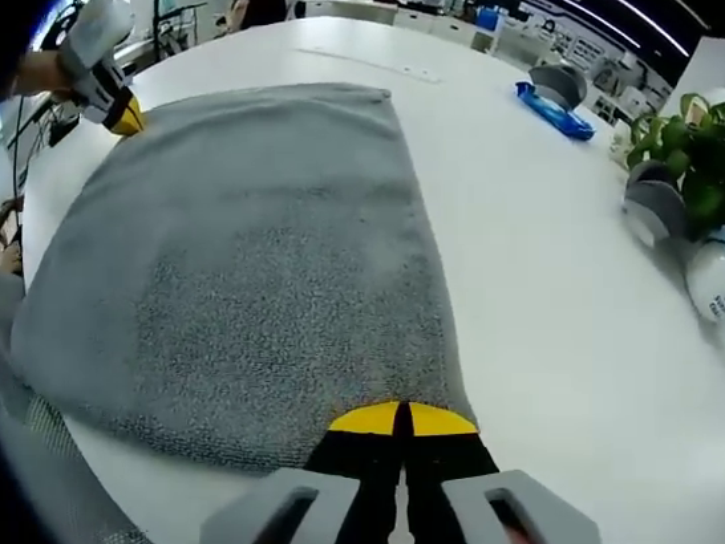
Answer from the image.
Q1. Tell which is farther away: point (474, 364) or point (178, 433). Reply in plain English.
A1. For point (474, 364) versus point (178, 433), the deeper object is point (474, 364).

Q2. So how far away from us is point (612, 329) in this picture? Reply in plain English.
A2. The depth of point (612, 329) is 15.0 centimetres.

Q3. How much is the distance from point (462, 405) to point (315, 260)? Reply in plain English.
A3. A straight line from point (462, 405) to point (315, 260) would be 10.1 centimetres long.

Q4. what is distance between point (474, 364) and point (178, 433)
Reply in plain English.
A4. From point (474, 364) to point (178, 433) it is 15.1 centimetres.

